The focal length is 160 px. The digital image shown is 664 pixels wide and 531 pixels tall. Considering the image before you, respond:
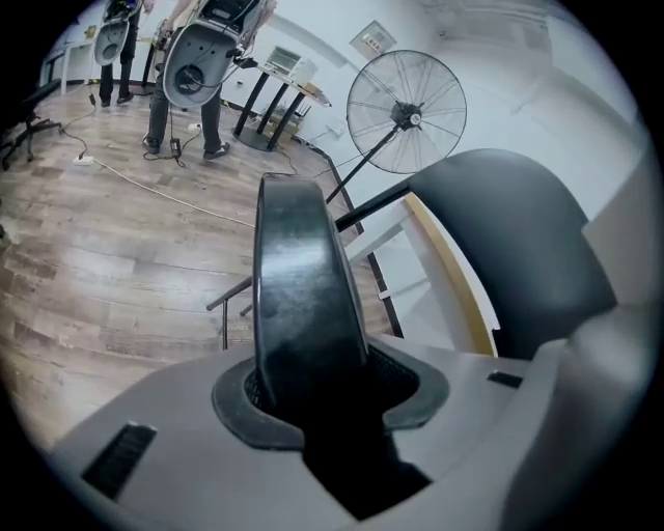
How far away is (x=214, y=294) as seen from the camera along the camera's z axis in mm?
609

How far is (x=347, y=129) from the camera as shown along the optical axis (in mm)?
2219

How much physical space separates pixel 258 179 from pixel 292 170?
58.3 cm

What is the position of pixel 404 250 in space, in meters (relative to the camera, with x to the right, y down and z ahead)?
(0.688, -0.102, 1.391)

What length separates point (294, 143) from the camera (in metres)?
2.13

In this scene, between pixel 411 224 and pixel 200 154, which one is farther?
pixel 200 154

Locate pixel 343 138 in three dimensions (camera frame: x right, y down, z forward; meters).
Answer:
(0.225, -2.146, 2.313)

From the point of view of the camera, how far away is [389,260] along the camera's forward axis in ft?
4.89

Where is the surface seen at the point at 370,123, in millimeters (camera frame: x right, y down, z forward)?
(247, -854, 770)

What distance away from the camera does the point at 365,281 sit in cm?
146.0

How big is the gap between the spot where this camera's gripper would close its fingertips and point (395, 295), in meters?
1.44

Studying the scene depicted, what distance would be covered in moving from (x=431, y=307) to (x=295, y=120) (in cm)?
296.9

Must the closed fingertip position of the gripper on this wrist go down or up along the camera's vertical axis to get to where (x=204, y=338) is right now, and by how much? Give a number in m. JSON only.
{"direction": "down", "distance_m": 0.263}

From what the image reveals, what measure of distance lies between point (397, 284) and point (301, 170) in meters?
1.72

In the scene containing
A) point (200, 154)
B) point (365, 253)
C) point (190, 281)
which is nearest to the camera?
point (365, 253)

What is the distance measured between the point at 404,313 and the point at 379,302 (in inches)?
9.95

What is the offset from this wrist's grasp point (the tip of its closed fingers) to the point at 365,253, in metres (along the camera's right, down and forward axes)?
(0.106, -0.079, 0.396)

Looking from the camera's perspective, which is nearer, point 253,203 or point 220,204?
point 220,204

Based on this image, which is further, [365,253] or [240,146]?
[240,146]

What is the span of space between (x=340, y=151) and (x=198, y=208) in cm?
247.8

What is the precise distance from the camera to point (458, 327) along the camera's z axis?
246mm

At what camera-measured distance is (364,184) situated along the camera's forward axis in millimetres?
1892

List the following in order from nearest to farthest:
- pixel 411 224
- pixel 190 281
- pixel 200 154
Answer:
pixel 411 224
pixel 190 281
pixel 200 154

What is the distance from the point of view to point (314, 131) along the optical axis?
2.20 meters

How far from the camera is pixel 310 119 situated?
6.614 ft

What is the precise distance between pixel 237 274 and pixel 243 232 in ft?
0.91

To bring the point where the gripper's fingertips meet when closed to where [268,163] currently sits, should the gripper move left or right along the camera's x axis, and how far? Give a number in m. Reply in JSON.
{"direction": "left", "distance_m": 0.657}
